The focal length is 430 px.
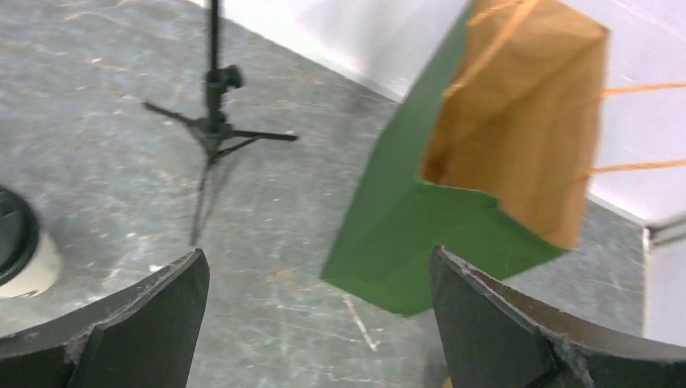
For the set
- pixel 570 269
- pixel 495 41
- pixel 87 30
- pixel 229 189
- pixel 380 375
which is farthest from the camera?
pixel 570 269

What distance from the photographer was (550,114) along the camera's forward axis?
37.4 centimetres

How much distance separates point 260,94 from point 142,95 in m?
0.147

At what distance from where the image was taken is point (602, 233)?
635 millimetres

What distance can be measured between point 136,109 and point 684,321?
761 mm

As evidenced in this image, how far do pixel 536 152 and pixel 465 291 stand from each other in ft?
0.944

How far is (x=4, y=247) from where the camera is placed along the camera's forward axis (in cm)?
30.6

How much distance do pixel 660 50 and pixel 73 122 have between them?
25.59 inches

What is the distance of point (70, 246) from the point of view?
42.8 cm

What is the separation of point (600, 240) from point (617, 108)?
19.5 cm

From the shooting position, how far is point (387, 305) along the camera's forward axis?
47.8 centimetres

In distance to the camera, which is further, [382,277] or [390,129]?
[390,129]

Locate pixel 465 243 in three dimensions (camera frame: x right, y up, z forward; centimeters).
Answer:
(8.6, -3.5, 30.4)

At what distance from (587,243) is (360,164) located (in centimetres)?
34.7

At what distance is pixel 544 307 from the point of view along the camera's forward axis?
0.318ft

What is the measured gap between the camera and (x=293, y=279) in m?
0.480

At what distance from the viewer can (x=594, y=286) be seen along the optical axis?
0.592 metres

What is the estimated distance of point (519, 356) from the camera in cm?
8.3

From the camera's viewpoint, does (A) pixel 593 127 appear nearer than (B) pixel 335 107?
Yes

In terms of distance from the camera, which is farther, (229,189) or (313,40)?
(313,40)

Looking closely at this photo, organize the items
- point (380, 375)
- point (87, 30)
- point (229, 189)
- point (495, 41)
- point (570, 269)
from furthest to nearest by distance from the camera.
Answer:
point (570, 269), point (87, 30), point (229, 189), point (380, 375), point (495, 41)

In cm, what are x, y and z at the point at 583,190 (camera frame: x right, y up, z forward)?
(15.5, 0.2, 28.3)

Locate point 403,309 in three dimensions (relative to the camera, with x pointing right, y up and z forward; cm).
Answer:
(6.6, -12.7, 46.8)
